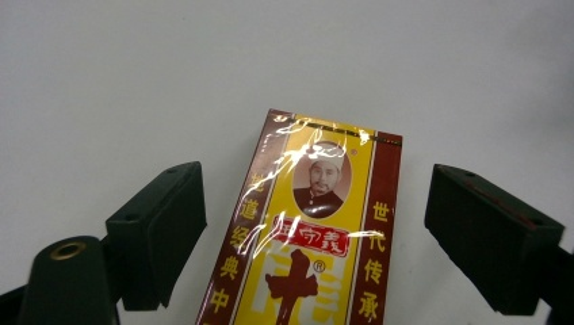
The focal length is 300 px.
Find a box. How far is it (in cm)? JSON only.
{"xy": [302, 268], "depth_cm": 10.1}
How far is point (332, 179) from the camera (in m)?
0.12
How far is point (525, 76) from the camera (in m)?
0.17
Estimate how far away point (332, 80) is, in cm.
16.7
